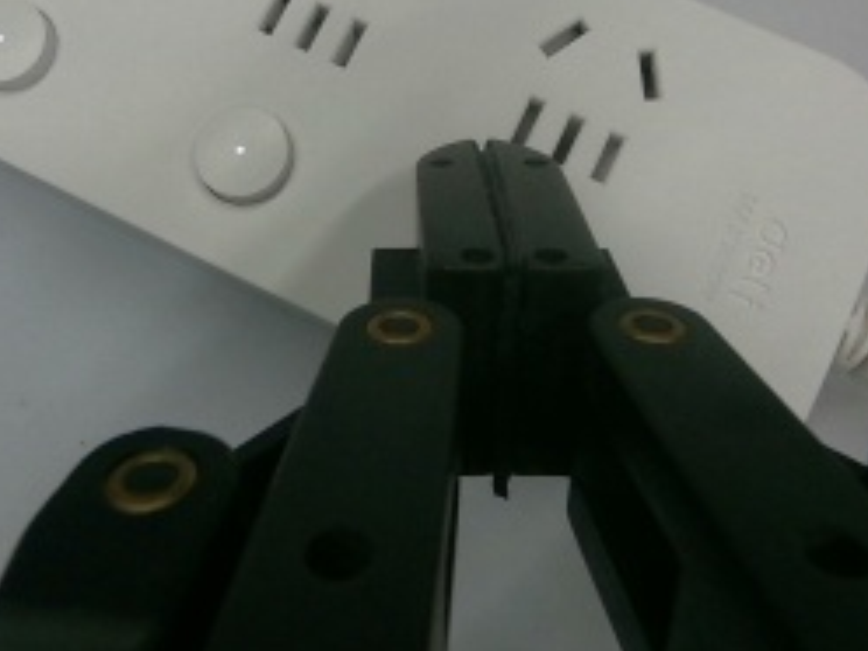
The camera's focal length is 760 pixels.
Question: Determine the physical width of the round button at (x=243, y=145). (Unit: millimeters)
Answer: 14 mm

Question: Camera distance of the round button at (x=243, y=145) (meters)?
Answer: 0.112 m

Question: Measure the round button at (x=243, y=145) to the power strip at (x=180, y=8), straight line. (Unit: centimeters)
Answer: 2.5 cm

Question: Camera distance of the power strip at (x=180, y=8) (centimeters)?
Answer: 11.7 cm

